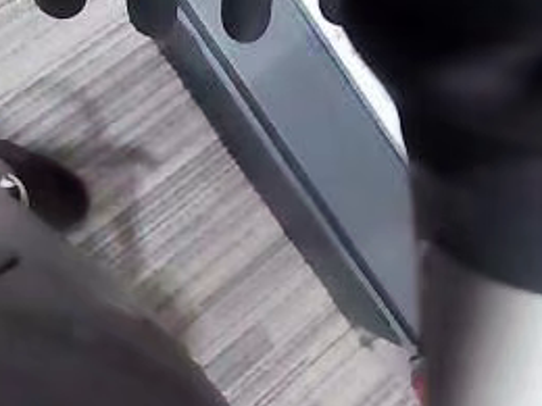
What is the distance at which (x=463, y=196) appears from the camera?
0.263 ft

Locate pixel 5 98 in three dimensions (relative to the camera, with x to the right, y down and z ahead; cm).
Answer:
(-23.8, -9.3, 54.4)

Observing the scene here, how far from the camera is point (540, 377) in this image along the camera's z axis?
3.66 inches

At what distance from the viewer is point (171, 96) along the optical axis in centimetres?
59.2

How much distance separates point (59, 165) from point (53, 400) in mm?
486

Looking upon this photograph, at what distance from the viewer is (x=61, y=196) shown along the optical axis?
564mm

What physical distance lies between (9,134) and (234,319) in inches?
10.81

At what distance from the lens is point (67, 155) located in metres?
0.564

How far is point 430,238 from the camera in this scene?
0.091 metres

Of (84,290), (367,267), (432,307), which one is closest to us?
(432,307)

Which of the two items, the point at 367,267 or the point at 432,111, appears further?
the point at 367,267

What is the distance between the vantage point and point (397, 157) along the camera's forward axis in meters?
0.541

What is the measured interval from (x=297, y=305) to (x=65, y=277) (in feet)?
1.583

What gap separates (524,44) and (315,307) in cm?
59.7

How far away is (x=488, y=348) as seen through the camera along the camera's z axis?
94mm

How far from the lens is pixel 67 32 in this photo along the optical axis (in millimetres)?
558

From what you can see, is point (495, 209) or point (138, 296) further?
point (138, 296)

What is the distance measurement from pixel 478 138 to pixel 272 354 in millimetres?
584

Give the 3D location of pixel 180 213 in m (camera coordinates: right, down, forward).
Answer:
(-0.087, 0.010, 0.599)

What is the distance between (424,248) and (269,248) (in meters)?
0.537

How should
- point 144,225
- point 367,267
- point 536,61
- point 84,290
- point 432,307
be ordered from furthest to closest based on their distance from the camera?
point 144,225 > point 367,267 > point 84,290 > point 432,307 > point 536,61

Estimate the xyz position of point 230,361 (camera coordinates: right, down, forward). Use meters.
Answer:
(-0.041, 0.154, 0.620)

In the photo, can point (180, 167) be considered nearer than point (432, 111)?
No
